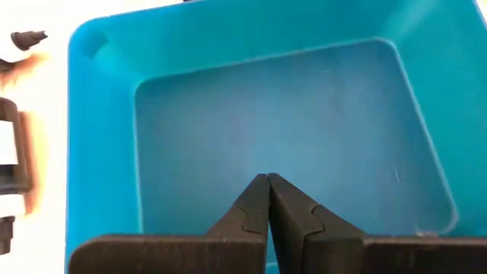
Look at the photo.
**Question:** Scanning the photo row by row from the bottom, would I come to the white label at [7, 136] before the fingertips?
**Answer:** No

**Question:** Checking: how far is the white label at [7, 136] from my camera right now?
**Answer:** Approx. 0.189 m

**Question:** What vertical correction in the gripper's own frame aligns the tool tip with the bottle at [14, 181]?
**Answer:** Down by 0.036 m

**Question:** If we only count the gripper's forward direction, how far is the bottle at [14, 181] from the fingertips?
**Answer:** Approx. 0.063 m

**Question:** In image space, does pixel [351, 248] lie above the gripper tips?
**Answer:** No

